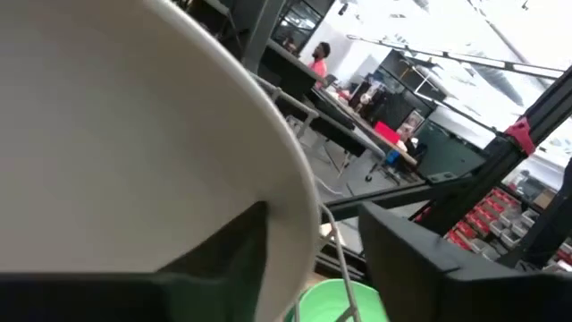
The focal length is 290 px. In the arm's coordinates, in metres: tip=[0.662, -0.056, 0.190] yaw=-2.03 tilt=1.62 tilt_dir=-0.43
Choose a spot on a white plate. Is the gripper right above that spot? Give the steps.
White plate: pixel (147, 143)
Going straight down, the gripper lands at: (290, 247)
Gap right in the image ~ -0.066 m
Gap up in the image ~ 0.002 m
Image right, in the arm's axes = (cos(yaw), sin(yaw)) = (cos(-2.03), sin(-2.03)) = (-0.443, -0.896)
Image up, in the arm's axes = (-sin(yaw), cos(yaw)) = (0.896, -0.443)
Move = gap right * image right + gap up * image up = -0.066 * (-0.443, -0.896) + 0.002 * (0.896, -0.443) = (0.031, 0.058) m
Goal = tip + move = (0.662, -0.056) + (0.031, 0.058) = (0.693, 0.002) m
Length of the move = sqrt(0.031**2 + 0.058**2) = 0.066 m
Lined up (within 0.02 m)? 0.066 >= 0.02, so no
